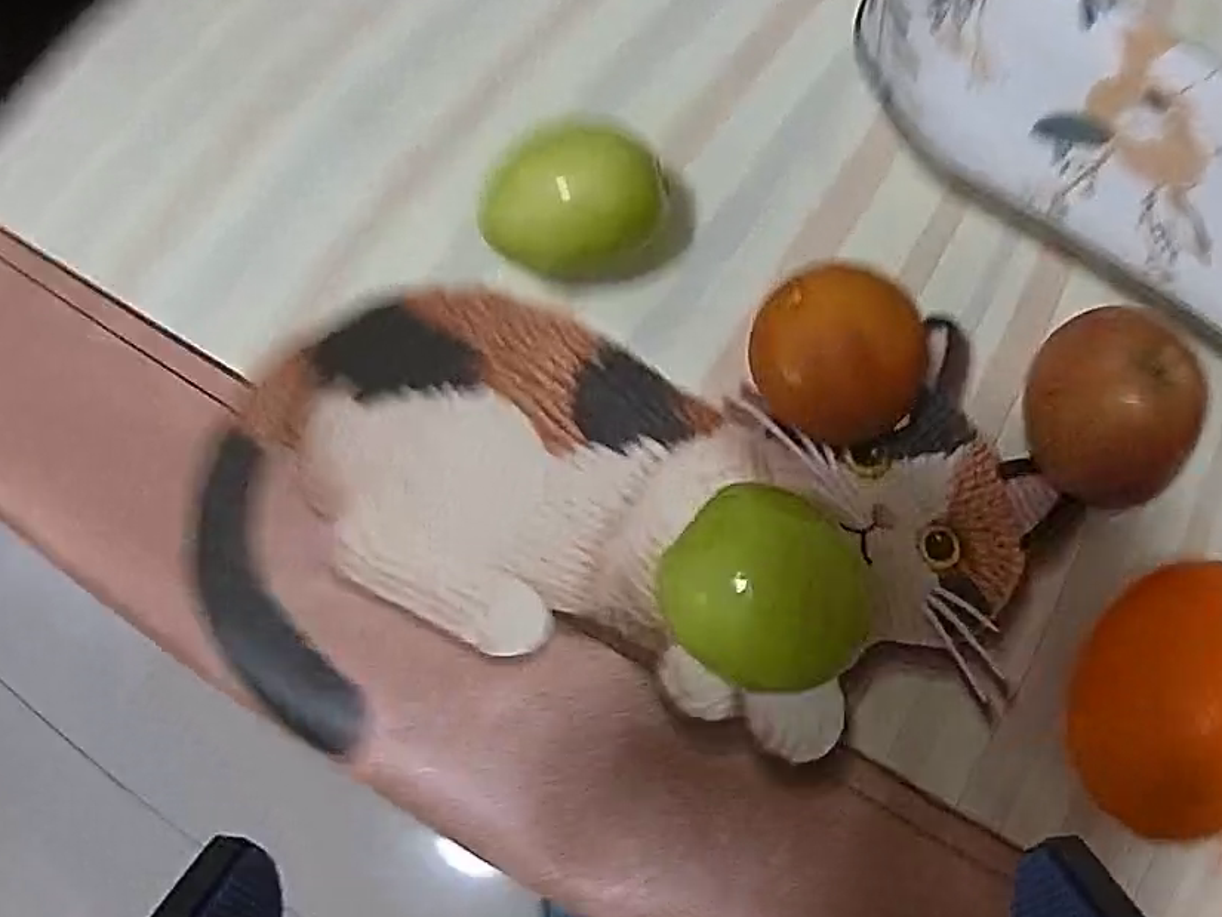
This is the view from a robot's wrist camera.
- the green apple near (763, 585)_width: 5.7 centimeters
- depth reading for the green apple near (763, 585): 23.1 centimeters
- nearer to lens (the big orange near (1191, 680) / the flowered oval plate near (1025, 77)): The big orange
